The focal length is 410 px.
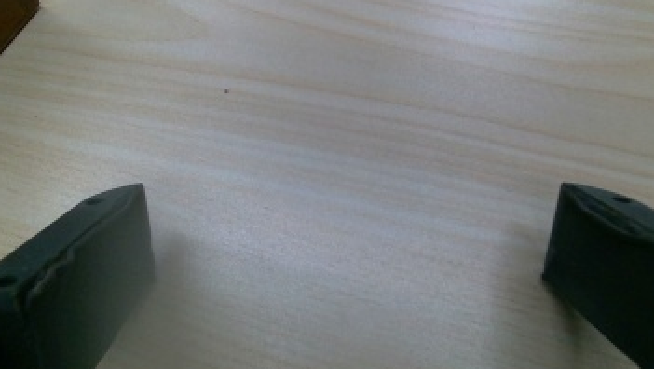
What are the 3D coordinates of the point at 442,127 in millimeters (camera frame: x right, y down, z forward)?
(33, -16, 117)

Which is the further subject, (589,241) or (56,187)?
(56,187)

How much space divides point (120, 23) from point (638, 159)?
164mm

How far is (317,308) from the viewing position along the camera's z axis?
0.311 ft

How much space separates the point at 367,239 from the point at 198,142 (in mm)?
54

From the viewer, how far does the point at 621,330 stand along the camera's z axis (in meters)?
0.070

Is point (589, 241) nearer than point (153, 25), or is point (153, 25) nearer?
point (589, 241)

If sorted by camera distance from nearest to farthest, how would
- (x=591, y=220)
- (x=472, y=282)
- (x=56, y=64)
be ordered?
(x=591, y=220), (x=472, y=282), (x=56, y=64)

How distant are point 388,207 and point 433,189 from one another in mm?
13

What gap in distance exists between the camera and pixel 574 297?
82mm

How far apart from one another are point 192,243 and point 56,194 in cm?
4.1

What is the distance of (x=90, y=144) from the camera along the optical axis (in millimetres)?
112

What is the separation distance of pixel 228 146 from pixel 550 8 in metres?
0.119

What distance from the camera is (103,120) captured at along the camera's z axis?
115 mm

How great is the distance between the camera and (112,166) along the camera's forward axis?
109mm

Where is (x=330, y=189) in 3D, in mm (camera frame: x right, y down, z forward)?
(1, 1, 108)

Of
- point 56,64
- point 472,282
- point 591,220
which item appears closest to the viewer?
point 591,220

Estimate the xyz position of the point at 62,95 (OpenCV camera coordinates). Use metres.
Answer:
(-0.080, -0.027, 0.119)

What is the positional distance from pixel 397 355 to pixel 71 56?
0.130 metres

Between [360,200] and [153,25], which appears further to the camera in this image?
[153,25]

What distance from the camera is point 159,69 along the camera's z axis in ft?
0.405

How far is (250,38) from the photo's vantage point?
13.0 centimetres

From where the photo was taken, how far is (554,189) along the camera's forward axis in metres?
0.111
